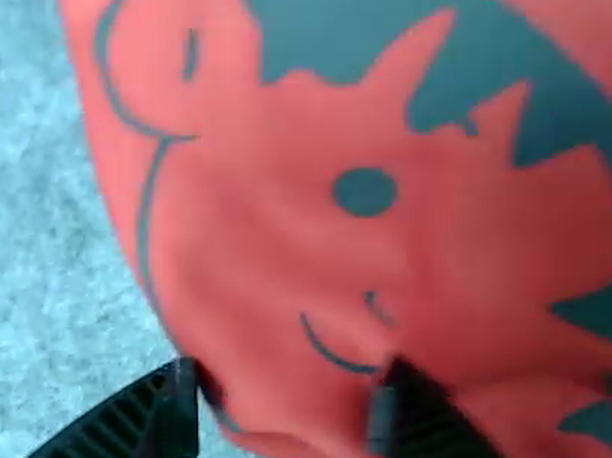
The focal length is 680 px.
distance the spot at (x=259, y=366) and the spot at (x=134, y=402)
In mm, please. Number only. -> 31
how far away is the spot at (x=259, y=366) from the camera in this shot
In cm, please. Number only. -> 13.6
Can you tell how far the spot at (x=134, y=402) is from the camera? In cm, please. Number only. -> 11.2
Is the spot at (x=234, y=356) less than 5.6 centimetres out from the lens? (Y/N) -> N
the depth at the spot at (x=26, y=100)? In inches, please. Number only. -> 5.2
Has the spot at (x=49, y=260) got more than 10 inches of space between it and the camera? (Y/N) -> N
